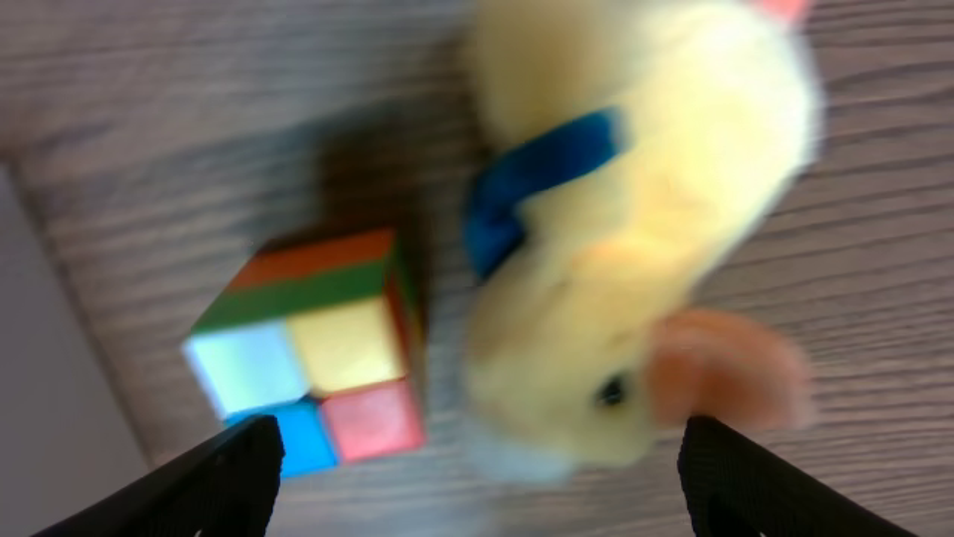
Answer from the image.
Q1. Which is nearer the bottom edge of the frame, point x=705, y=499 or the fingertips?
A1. point x=705, y=499

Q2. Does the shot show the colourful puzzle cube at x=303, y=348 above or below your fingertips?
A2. above

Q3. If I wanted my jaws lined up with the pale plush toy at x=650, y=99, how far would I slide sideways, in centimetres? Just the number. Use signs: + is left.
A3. -3.3

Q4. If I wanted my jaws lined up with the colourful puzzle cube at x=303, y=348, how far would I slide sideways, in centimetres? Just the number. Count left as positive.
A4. 4.2

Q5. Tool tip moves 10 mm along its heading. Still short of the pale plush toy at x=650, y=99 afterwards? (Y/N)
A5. Y

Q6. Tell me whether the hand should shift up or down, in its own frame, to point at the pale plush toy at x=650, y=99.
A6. up

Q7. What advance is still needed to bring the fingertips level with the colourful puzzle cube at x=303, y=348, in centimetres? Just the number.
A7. 2.7

